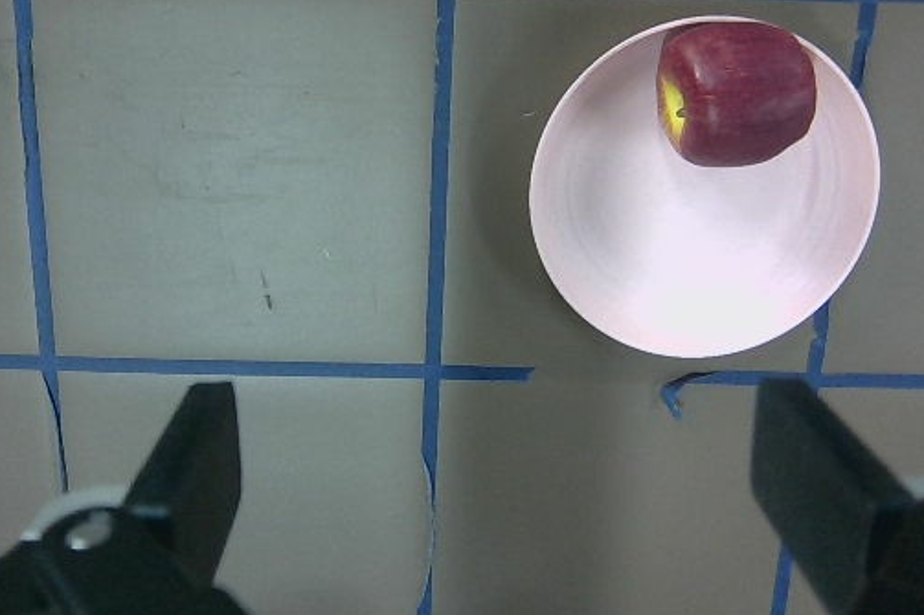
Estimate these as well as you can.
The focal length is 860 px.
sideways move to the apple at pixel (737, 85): 130mm to the right.
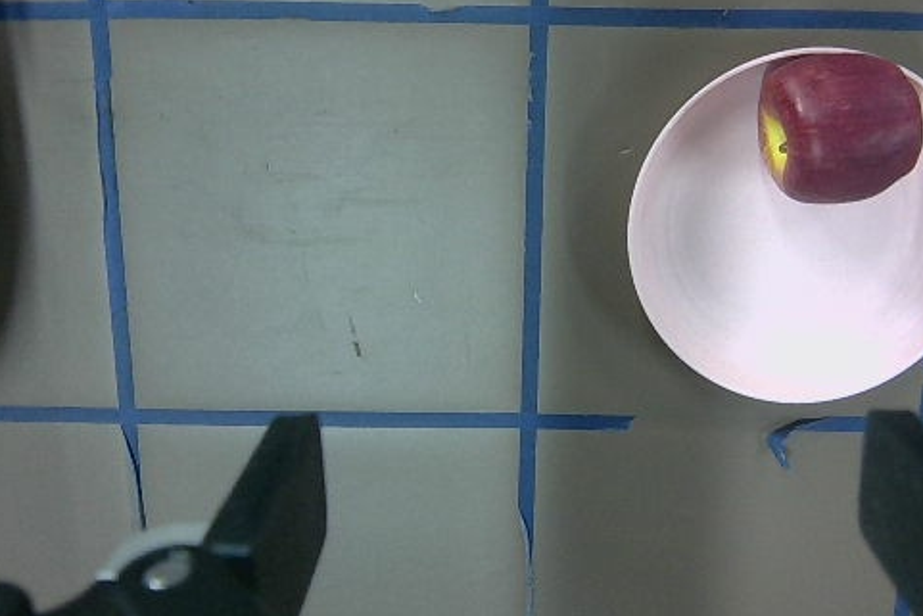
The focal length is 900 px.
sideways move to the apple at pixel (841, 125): 130mm to the right.
